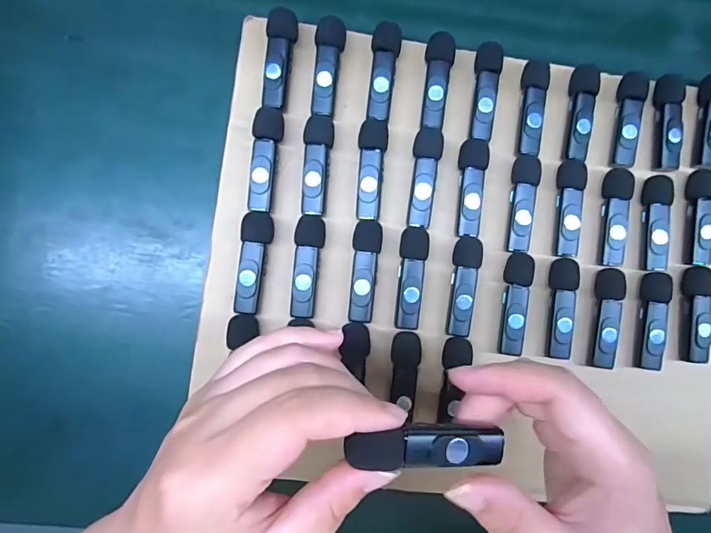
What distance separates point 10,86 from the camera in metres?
0.31

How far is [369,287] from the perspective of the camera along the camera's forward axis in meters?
0.28

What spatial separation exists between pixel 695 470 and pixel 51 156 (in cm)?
48.1

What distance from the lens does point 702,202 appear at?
0.28 meters

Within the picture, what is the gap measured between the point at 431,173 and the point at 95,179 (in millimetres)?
218

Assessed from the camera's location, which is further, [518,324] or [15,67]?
[15,67]

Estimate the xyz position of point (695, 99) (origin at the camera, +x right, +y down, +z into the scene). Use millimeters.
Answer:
(242, -119, 296)

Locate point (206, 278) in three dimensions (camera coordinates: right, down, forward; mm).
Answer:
(-95, 8, 303)

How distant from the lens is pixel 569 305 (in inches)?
11.04

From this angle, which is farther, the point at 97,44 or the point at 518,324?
the point at 97,44

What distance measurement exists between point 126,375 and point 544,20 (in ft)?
1.23

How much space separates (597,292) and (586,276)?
0.01 m

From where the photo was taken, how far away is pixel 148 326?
0.30m

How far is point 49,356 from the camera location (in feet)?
1.00

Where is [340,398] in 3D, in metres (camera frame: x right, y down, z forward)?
(-0.005, 0.048, 0.164)

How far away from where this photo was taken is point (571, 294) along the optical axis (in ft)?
0.93

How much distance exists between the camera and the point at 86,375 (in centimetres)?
30.1

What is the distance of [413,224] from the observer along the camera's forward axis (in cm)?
29.2

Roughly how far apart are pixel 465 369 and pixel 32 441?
0.905 ft

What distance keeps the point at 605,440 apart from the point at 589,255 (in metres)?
0.17
